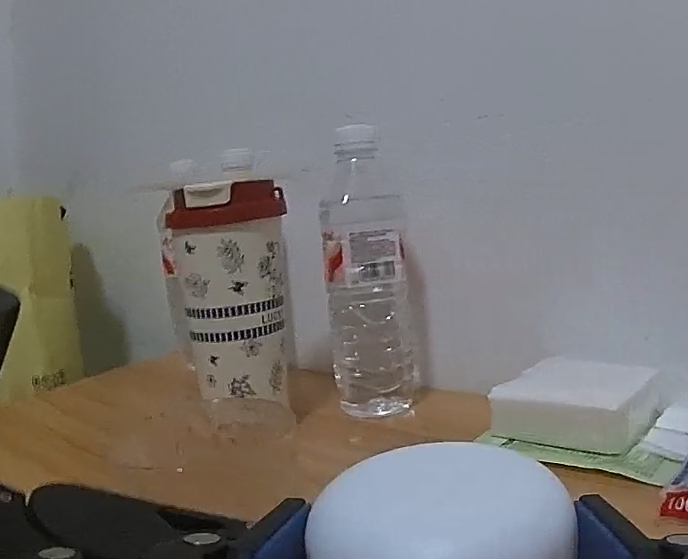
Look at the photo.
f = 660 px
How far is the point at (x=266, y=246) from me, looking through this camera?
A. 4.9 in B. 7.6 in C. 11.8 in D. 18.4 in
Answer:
D
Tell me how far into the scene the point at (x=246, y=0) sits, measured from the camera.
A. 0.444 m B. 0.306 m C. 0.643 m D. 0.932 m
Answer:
C
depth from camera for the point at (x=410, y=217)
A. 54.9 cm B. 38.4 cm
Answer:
A
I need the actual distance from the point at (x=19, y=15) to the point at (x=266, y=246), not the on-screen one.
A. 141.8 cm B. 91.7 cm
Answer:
B
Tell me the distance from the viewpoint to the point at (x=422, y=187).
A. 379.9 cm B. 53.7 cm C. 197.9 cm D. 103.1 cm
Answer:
B
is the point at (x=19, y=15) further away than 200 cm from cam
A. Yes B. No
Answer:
B
